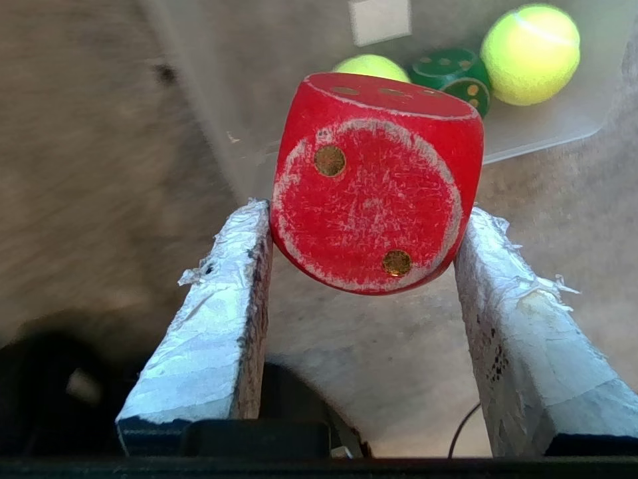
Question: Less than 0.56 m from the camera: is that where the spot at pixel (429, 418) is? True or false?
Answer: false

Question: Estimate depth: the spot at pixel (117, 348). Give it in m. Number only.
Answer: 0.505

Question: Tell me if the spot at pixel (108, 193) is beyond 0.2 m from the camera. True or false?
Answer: true

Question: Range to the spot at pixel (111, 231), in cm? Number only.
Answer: 39.2

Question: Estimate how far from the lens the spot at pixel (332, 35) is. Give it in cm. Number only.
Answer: 30.3

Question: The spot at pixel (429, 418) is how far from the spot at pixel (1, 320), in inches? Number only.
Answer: 26.7

